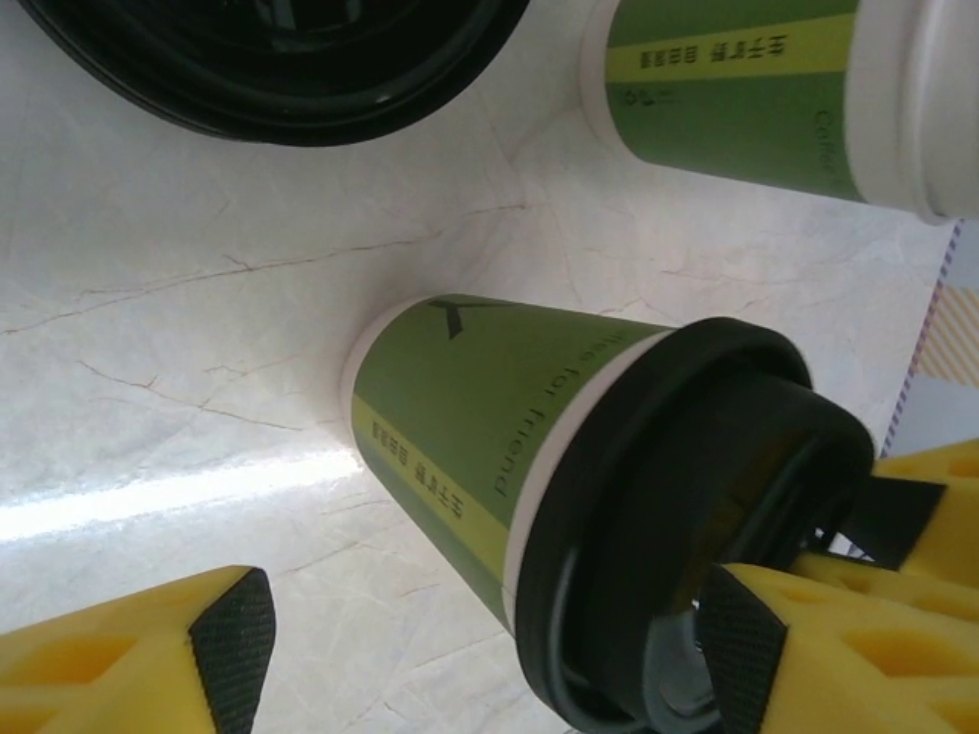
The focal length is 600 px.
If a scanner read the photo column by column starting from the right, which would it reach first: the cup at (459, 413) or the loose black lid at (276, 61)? The cup.
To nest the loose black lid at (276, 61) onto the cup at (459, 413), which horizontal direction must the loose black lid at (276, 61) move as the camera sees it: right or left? Right.
